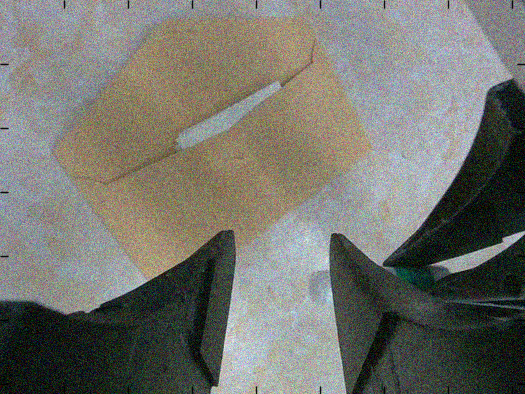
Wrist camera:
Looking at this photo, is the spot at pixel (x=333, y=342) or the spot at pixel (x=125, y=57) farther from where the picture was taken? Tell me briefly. The spot at pixel (x=333, y=342) sits farther back.
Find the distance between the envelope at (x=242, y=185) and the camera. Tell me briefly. The camera is 28.0 centimetres from the envelope at (x=242, y=185).
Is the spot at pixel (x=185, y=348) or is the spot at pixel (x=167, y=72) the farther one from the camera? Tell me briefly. The spot at pixel (x=167, y=72) is the more distant one.
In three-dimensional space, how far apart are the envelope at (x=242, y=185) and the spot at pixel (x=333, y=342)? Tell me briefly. ~16.4 centimetres
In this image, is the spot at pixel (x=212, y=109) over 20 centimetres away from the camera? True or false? True
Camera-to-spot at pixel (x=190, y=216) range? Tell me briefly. 26.7 centimetres, roughly.
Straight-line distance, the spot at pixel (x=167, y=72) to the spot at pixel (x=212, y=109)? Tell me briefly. Approximately 4.1 centimetres.
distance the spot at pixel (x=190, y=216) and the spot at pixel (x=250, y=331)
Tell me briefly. It comes to 10.4 centimetres.
